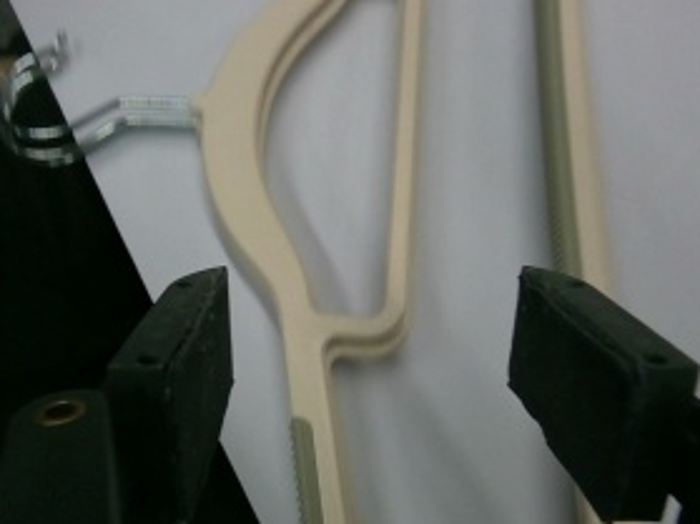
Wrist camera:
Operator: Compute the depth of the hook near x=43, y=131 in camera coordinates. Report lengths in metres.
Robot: about 0.20 metres
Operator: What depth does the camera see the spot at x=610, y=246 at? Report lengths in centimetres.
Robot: about 18 centimetres
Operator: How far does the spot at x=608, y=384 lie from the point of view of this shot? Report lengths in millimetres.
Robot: about 74 millimetres
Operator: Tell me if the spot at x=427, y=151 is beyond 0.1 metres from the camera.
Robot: yes
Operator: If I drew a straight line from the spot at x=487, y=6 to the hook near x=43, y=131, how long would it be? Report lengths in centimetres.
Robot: about 18 centimetres
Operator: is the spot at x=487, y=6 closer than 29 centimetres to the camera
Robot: yes
